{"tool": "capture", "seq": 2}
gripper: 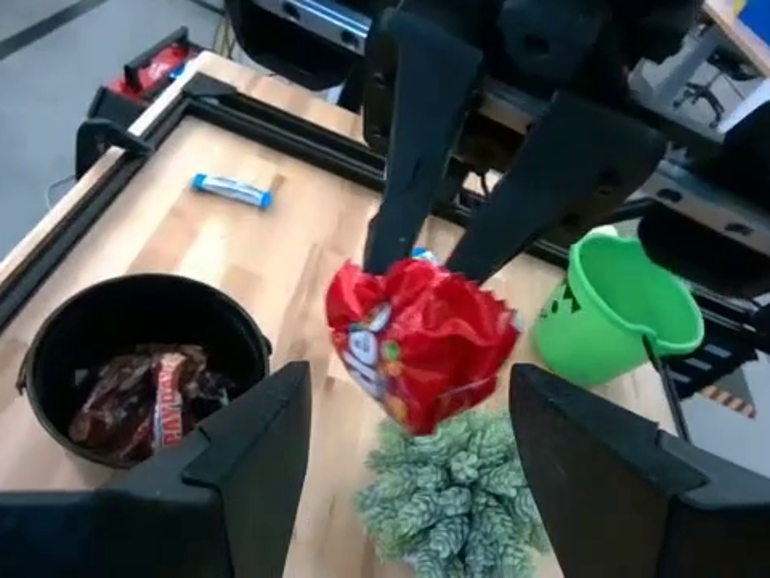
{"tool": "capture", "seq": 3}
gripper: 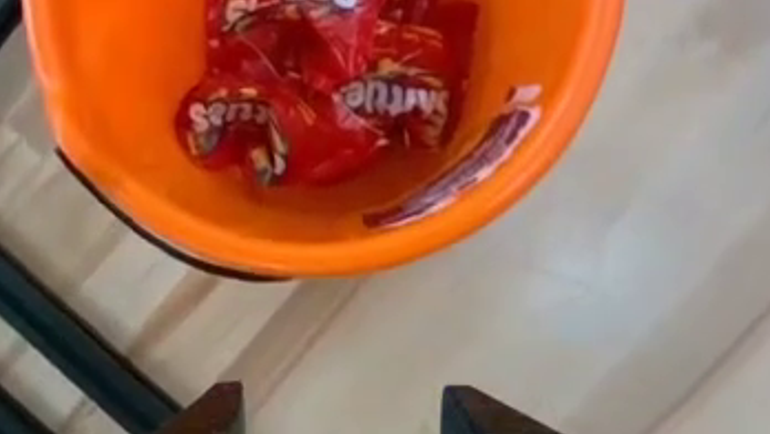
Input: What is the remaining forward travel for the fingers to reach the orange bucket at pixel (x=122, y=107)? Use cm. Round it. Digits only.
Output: 14
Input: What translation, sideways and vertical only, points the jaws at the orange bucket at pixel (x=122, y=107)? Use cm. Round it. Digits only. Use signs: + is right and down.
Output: [-6, -3]
